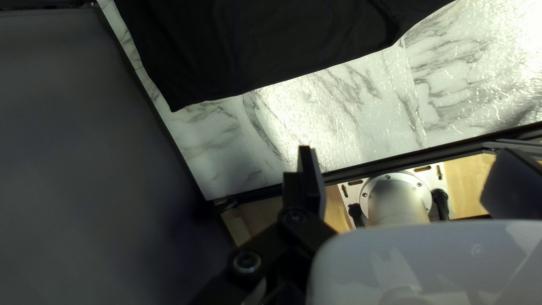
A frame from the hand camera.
Seen from the camera, the point at (347, 67) lies at a depth of 19 inches.
Depth-wise, of the point at (225, 197) and the point at (485, 230), the nearer is the point at (485, 230).
The point at (255, 76) sits 21 inches from the camera.
